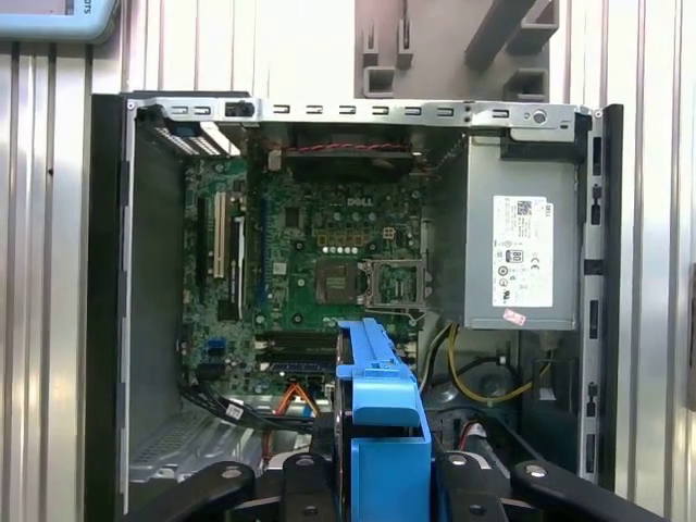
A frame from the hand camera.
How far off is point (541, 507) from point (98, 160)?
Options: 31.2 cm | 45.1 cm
31.2 cm
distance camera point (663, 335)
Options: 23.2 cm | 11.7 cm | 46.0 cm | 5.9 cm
46.0 cm
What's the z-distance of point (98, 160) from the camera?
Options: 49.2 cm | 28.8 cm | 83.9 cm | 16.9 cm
28.8 cm
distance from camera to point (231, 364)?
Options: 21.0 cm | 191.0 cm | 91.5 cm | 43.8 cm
43.8 cm
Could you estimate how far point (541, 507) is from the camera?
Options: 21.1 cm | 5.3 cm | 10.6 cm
10.6 cm
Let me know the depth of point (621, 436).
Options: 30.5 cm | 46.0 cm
46.0 cm
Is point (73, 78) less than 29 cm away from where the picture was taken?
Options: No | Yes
No
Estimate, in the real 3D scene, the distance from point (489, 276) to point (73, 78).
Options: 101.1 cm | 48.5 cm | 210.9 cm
48.5 cm
